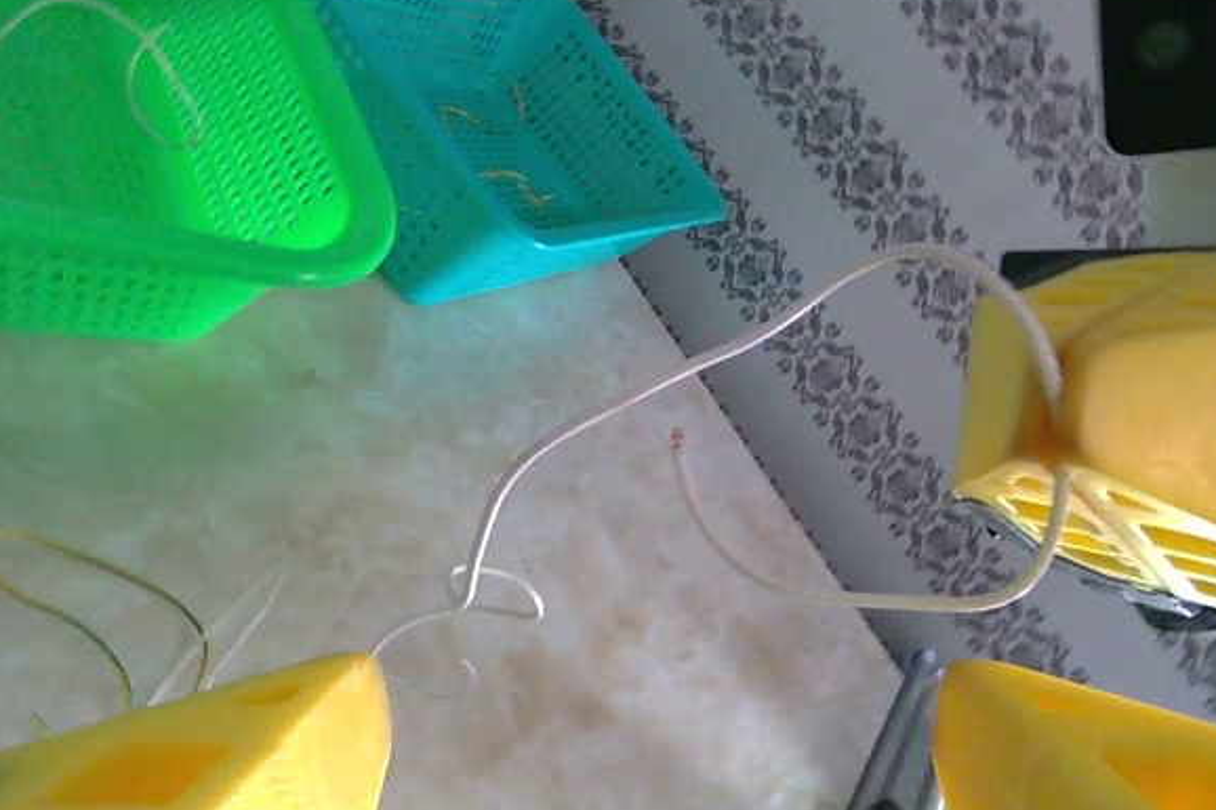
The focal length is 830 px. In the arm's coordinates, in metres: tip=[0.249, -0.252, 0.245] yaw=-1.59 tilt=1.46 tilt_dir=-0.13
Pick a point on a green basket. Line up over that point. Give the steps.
Green basket: pixel (186, 200)
Spot straight below the gripper: below the image
Error right in the image ≈ -0.112 m
Error up in the image ≈ 0.313 m
Image right, in the arm's axes = (cos(yaw), sin(yaw)) = (cos(-1.59), sin(-1.59)) = (-0.019, -1.000)
Image up, in the arm's axes = (-sin(yaw), cos(yaw)) = (1.000, -0.019)
Move = error right * image right + error up * image up = -0.112 * (-0.019, -1.000) + 0.313 * (1.000, -0.019) = (0.315, 0.106) m
Target = tip + move = (0.249, -0.252) + (0.315, 0.106) = (0.564, -0.146) m
Distance to move = sqrt(0.315^2 + 0.106^2) = 0.332 m
Lined up to begin with (within 0.02 m)? 0.332 >= 0.02, so no
